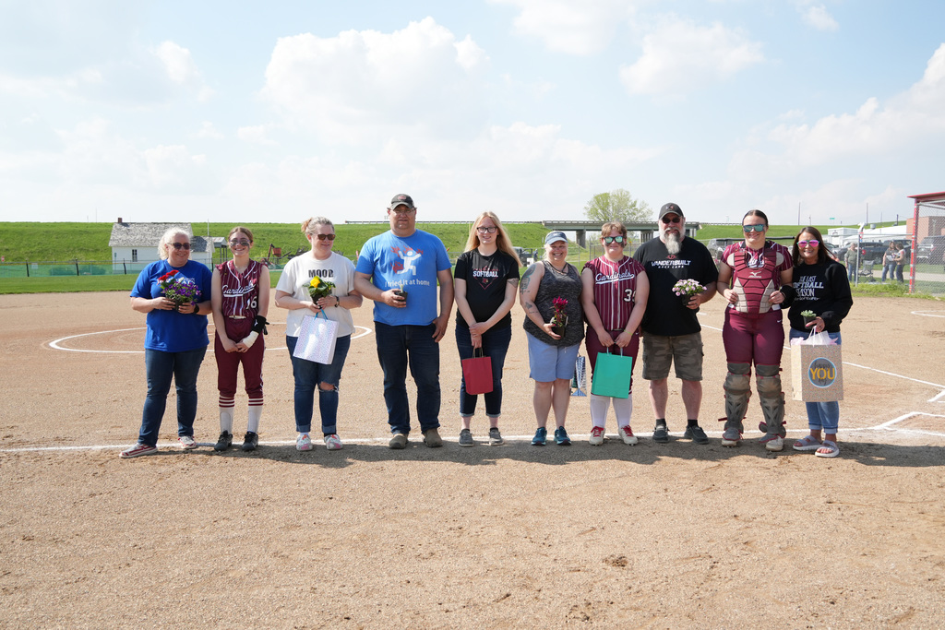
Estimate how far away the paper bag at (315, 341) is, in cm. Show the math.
Opposite edges: (323, 311), (310, 361)
Real span ≈ 36.6 cm
Apparent span = √((323 - 310)² + (361 - 311)²) = 52 px
Focal length ≈ 810 px
Depth = focal length · real span / apparent span = 810 · 36.6 / 52 = 570.1 cm
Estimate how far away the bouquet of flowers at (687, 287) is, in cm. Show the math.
Opposite edges: (671, 289), (705, 287)
Real span ≈ 25.0 cm
Apparent span = √((705 - 671)² + (289 - 287)²) = 34 px
Depth = focal length · real span / apparent span = 810 · 25.0 / 34 = 595.6 cm
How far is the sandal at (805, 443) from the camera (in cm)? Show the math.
Opposite edges: (793, 443), (821, 444)
Real span ≈ 20.8 cm
Apparent span = √((821 - 793)² + (444 - 443)²) = 28 px
Depth = focal length · real span / apparent span = 810 · 20.8 / 28 = 601.7 cm
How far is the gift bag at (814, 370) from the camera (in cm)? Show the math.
Opposite edges: (825, 330), (824, 402)
Real span ≈ 49.3 cm
Apparent span = √((825 - 824)² + (402 - 330)²) = 72 px
Depth = focal length · real span / apparent span = 810 · 49.3 / 72 = 554.6 cm
